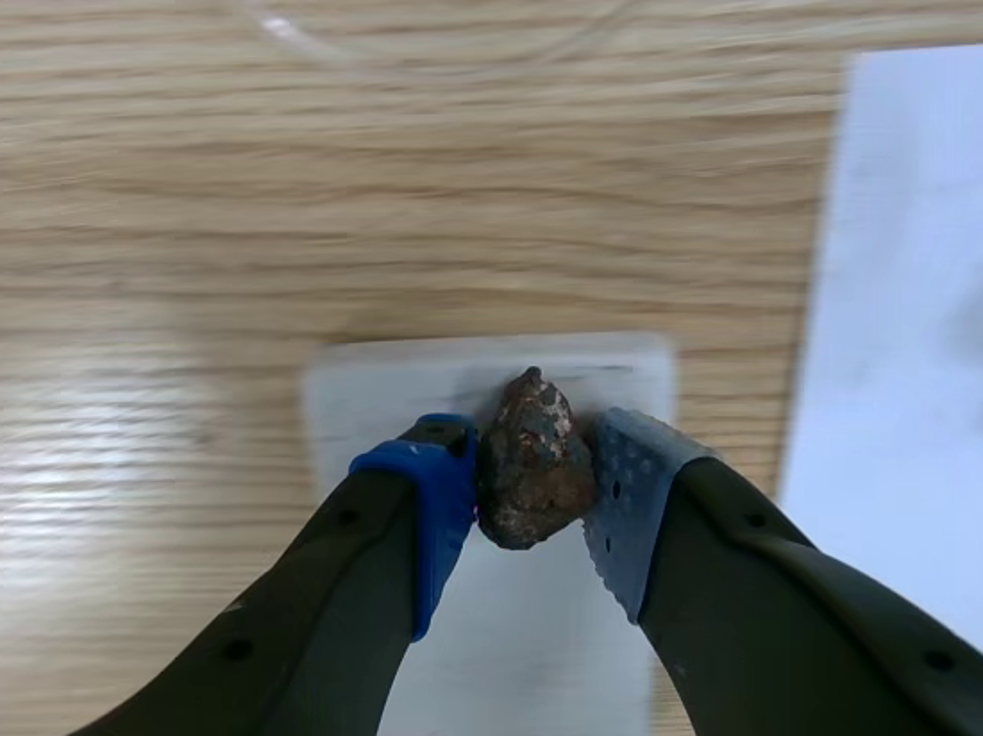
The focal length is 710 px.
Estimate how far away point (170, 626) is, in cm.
15.3
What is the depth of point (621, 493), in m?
0.118
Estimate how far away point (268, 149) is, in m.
0.107
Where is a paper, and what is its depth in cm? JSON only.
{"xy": [946, 358], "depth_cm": 11.9}
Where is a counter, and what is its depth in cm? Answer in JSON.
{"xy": [104, 358], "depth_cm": 12.4}
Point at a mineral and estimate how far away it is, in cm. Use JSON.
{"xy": [533, 458], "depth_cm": 11.9}
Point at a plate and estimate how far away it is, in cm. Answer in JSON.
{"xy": [506, 688], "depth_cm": 13.8}
